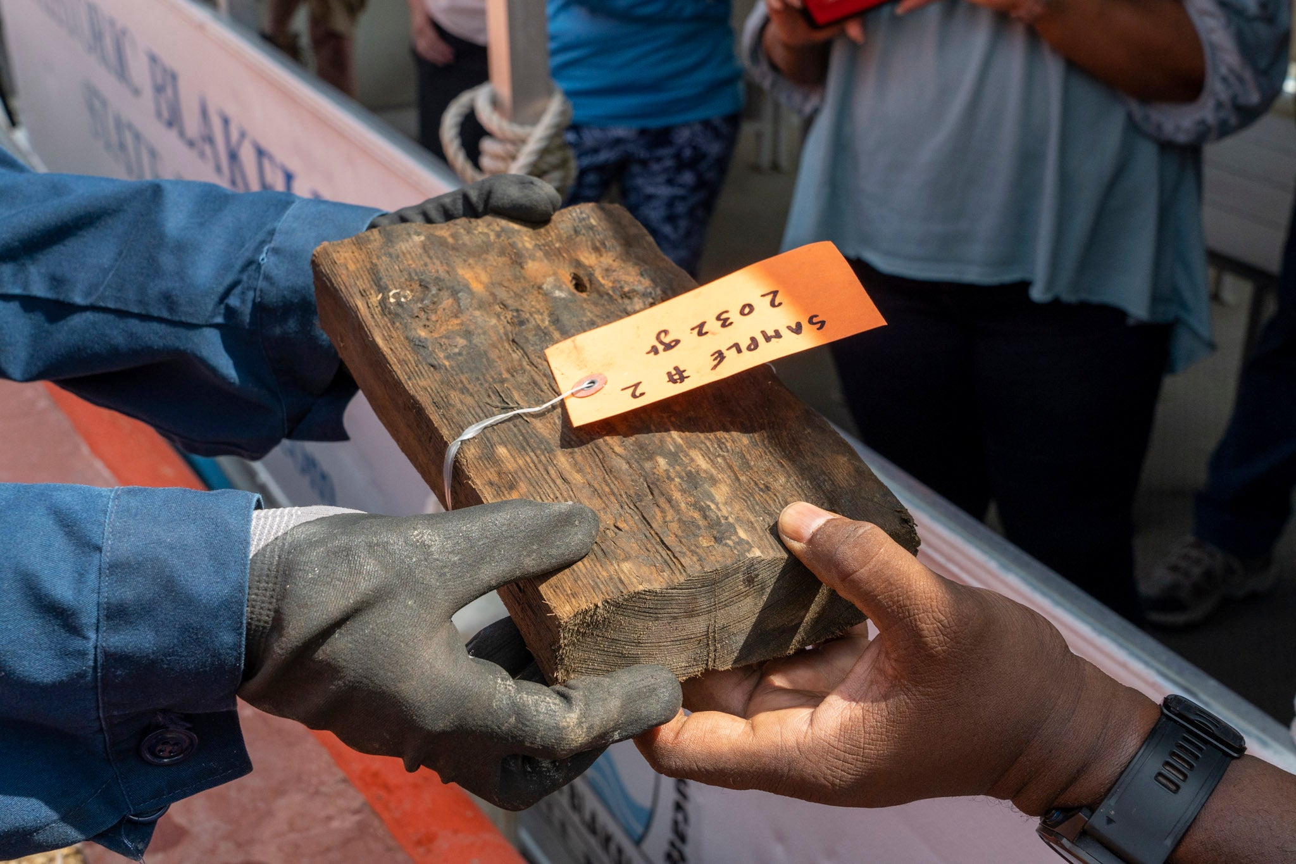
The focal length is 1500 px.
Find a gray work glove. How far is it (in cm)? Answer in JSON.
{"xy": [417, 663], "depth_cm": 53.1}
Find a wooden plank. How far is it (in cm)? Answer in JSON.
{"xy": [630, 469], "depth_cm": 56.9}
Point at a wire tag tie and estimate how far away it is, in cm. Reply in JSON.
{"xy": [490, 421], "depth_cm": 57.4}
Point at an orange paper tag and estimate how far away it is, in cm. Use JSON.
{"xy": [716, 330], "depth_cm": 58.4}
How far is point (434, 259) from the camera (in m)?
0.636
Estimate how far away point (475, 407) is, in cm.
58.1
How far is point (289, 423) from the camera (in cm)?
74.8
